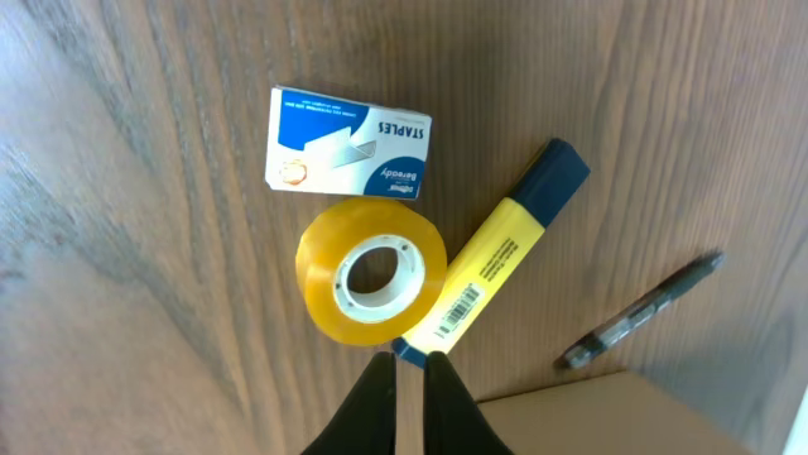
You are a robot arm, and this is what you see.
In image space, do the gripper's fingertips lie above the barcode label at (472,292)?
No.
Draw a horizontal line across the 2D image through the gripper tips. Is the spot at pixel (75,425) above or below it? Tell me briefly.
In the 2D image, the spot at pixel (75,425) is below the gripper tips.
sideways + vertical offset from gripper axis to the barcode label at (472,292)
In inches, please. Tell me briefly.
It's 1.1 in right and 1.1 in down.
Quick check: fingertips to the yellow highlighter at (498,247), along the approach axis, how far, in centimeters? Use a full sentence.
The along-axis distance from the fingertips to the yellow highlighter at (498,247) works out to 8.0 cm.
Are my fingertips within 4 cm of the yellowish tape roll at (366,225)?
No.
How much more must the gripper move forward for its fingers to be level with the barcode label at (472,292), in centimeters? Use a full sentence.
Along the gripper's pointing direction, the barcode label at (472,292) lies ahead of the fingertips by 7.4 cm.
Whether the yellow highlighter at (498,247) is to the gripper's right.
Yes.
